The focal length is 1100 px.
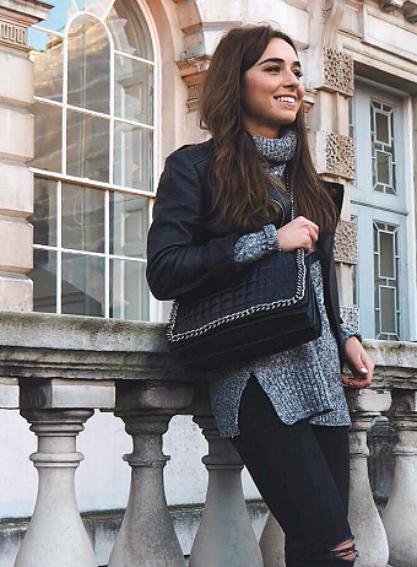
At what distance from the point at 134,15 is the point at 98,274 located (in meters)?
2.38

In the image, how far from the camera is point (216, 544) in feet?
10.3

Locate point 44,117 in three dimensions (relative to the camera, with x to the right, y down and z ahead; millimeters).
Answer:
(-1292, -1311, 8639)

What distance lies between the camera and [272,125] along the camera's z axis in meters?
3.00

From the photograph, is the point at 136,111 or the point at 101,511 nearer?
the point at 101,511

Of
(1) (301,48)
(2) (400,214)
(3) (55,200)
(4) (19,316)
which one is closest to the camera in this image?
(4) (19,316)

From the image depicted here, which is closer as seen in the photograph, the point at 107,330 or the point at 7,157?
the point at 107,330

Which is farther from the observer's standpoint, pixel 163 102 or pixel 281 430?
pixel 163 102

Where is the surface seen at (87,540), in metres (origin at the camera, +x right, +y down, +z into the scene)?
(-0.31, 0.65, 2.80)

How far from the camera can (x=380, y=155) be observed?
40.5 feet

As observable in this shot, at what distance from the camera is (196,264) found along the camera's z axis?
105 inches

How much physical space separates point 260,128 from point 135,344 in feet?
2.25

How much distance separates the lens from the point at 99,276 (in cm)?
902

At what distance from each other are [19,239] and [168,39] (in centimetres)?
282

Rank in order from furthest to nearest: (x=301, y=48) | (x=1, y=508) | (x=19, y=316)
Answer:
(x=301, y=48) > (x=1, y=508) > (x=19, y=316)

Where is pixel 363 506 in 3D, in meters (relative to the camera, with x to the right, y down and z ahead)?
(0.50, 0.71, 3.55)

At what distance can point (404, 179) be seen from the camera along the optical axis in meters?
12.6

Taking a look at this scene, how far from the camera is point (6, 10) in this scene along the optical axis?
788cm

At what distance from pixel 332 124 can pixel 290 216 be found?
26.6ft

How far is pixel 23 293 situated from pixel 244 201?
17.3ft

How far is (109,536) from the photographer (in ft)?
22.3

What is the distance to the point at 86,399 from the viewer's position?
9.00 feet

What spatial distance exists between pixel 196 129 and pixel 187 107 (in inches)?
8.8
